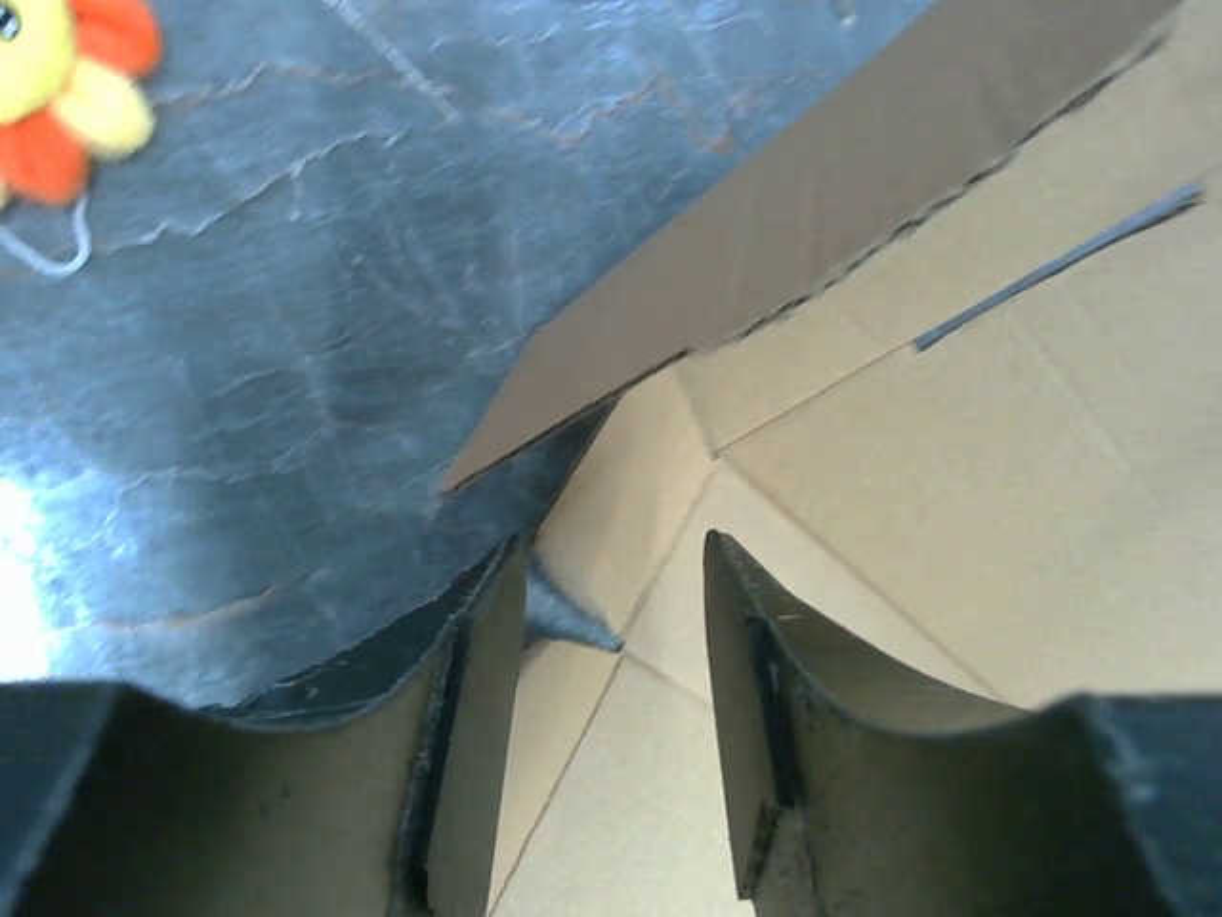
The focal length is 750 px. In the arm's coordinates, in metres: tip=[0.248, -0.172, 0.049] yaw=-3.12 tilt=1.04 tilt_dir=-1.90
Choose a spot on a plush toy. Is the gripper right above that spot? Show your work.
Plush toy: pixel (73, 56)
Where the gripper would land: (535, 546)
Offset right in the picture ~ -0.094 m
Offset up in the picture ~ 0.087 m
Picture right, in the arm's axes = (cos(yaw), sin(yaw)) = (cos(-3.12), sin(-3.12)) = (-1.000, -0.022)
Picture up, in the arm's axes = (-sin(yaw), cos(yaw)) = (0.022, -1.000)
Move = offset right * picture right + offset up * picture up = -0.094 * (-1.000, -0.022) + 0.087 * (0.022, -1.000) = (0.096, -0.085) m
New position = tip + move = (0.248, -0.172) + (0.096, -0.085) = (0.344, -0.257) m
Distance to move = sqrt(0.096**2 + (-0.085)**2) = 0.128 m
Lined up (within 0.02 m)? 0.128 >= 0.02, so no
